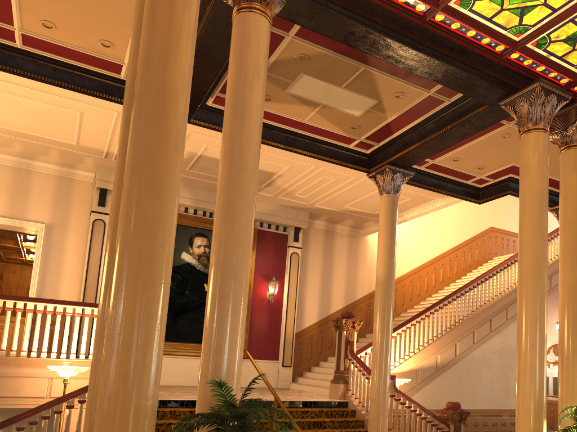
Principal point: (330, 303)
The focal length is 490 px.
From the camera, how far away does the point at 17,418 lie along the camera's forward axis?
6.05 metres

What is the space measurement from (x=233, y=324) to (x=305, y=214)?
9594 mm

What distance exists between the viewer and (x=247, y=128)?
4273mm

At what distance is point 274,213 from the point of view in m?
12.9

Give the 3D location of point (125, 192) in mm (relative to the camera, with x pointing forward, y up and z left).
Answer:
(3055, 690, 1268)

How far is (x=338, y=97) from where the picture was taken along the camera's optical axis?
24.1 feet

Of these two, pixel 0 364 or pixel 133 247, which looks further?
pixel 0 364

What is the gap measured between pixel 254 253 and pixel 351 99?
6.20m

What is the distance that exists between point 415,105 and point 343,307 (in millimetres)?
7676

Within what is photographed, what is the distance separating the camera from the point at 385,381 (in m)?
8.67

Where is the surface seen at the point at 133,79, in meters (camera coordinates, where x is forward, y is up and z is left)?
(3.89, 1.78, 1.56)

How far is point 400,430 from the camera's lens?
8922 millimetres

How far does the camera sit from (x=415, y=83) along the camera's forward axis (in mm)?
6890

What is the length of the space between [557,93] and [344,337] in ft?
18.1

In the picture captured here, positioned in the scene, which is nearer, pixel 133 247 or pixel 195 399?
pixel 133 247

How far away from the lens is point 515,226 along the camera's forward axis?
18.4 meters

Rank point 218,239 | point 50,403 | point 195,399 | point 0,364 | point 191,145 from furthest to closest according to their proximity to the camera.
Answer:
point 191,145 > point 195,399 > point 0,364 > point 50,403 > point 218,239

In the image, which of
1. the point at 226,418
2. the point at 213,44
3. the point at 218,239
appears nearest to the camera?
the point at 226,418

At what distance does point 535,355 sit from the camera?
595 centimetres

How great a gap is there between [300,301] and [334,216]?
255 cm

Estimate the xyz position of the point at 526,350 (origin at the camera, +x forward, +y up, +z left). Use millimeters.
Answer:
(5999, -584, -2444)

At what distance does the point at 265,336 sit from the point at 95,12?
8.40 meters

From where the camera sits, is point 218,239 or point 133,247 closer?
point 133,247
